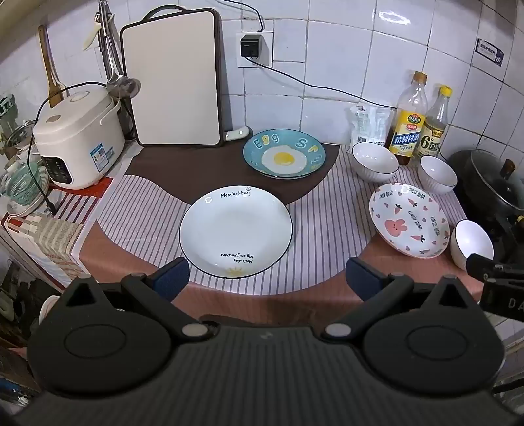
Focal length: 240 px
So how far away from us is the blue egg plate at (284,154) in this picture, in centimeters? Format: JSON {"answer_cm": 62.3}
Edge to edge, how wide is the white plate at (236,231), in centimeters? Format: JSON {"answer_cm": 20.6}
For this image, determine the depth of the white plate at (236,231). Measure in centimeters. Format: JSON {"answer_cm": 46.1}
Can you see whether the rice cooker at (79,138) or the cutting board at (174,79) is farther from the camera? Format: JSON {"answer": "cutting board"}
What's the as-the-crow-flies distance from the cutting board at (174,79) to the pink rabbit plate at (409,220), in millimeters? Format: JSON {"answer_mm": 662}
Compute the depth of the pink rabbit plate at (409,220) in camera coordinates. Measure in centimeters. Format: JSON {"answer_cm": 47.1}
